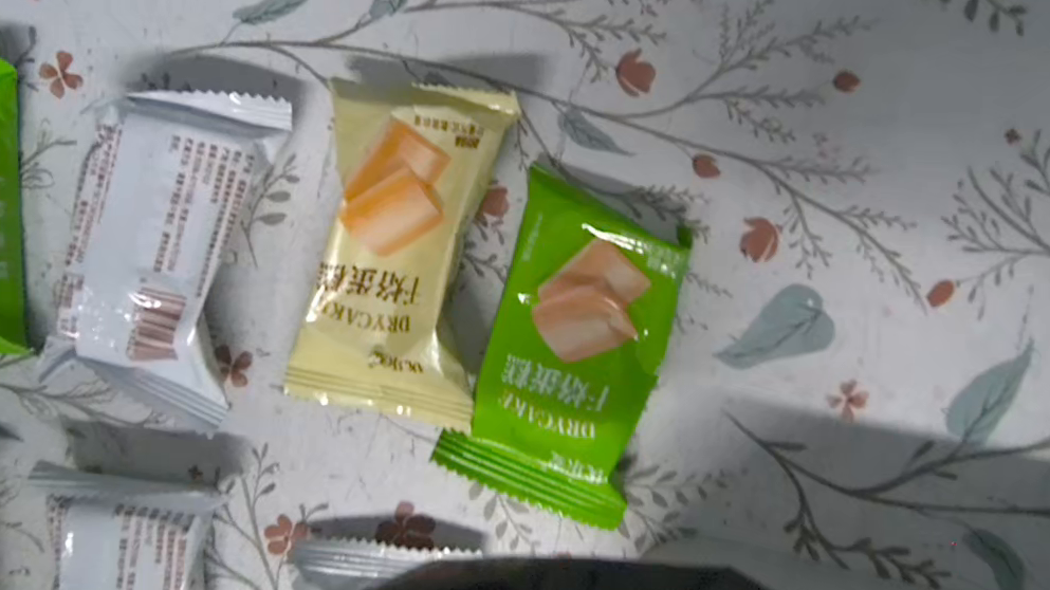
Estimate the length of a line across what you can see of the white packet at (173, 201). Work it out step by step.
Real size ≈ 8.0 cm
Edges: (131, 395), (198, 91)
Size in the image = √((198 − 131)² + (395 − 91)²) = 311 px
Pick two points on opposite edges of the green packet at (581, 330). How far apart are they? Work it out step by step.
Real size ≈ 7.7 cm
Edges: (523, 499), (621, 215)
Size in the image = √((621 − 523)² + (499 − 215)²) = 300 px
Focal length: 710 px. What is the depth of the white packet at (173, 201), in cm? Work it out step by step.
Distance from the camera = focal length × real size ÷ size in the image = 710 × 8.0 ÷ 311 = 18.3 cm
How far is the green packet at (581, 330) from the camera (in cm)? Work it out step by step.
Distance from the camera = focal length × real size ÷ size in the image = 710 × 7.7 ÷ 300 = 18.2 cm
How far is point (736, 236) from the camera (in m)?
0.201
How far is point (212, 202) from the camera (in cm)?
19.0
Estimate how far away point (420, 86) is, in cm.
20.3
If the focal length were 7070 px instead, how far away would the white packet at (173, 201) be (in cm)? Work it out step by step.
Distance from the camera = focal length × real size ÷ size in the image = 7070 × 8.0 ÷ 311 = 181.9 cm
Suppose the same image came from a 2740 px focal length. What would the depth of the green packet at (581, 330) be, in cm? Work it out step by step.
Distance from the camera = focal length × real size ÷ size in the image = 2740 × 7.7 ÷ 300 = 70.3 cm
